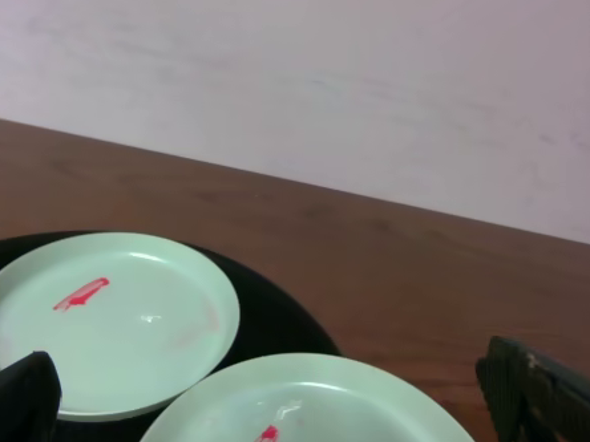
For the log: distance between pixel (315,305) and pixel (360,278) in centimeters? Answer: about 7.5 cm
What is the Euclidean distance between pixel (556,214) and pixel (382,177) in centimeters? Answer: about 23.6 cm
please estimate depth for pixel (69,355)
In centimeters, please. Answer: about 27.9 cm
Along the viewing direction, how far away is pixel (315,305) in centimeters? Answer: about 38.9 cm
